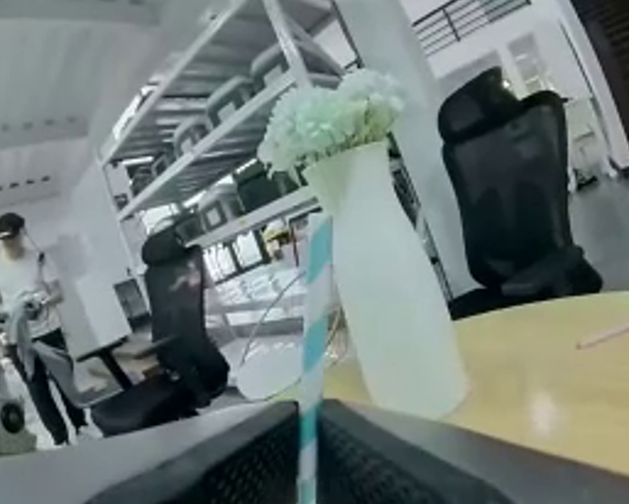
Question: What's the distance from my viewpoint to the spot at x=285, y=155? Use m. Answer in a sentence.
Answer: Looking through the camera, the spot at x=285, y=155 is about 0.31 m away.

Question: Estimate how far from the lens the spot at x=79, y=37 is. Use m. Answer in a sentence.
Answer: The camera's distance to the spot at x=79, y=37 comes out to 2.28 m.

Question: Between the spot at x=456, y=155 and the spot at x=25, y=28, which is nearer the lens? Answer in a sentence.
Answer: Of the spot at x=25, y=28 and the spot at x=456, y=155, the camera is closer to the spot at x=456, y=155.

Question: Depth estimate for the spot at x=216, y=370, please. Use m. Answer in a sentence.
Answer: The spot at x=216, y=370 sits 1.56 m from the camera.

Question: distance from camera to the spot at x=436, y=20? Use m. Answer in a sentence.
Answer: The spot at x=436, y=20 is at a depth of 5.78 m.

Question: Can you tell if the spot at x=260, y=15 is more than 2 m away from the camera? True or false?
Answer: false

